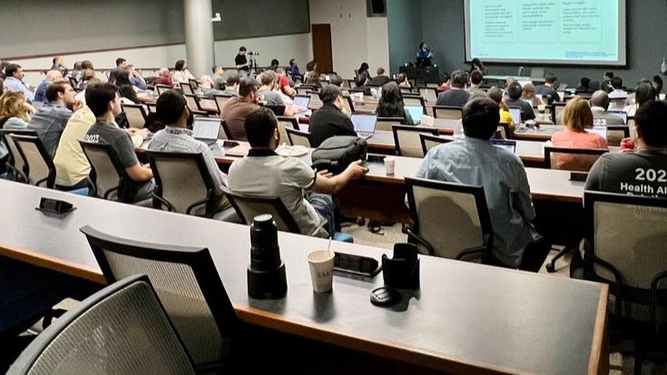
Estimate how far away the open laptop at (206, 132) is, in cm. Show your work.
Opposite edges: (192, 130), (220, 130)
Physical size ≈ 22.5 cm
Size in the image = 220 − 192 = 28 px
Focal length ≈ 680 px
Distance from the camera = focal length × physical size / size in the image = 680 × 22.5 / 28 = 546.4 cm
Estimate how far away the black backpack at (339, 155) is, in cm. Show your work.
Opposite edges: (311, 155), (366, 155)
Physical size ≈ 33.2 cm
Size in the image = 366 − 311 = 55 px
Distance from the camera = focal length × physical size / size in the image = 680 × 33.2 / 55 = 410.5 cm
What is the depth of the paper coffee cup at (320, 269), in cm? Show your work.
Opposite edges: (321, 249), (321, 294)
Physical size ≈ 13.0 cm
Size in the image = 294 − 249 = 45 px
Distance from the camera = focal length × physical size / size in the image = 680 × 13.0 / 45 = 196.4 cm
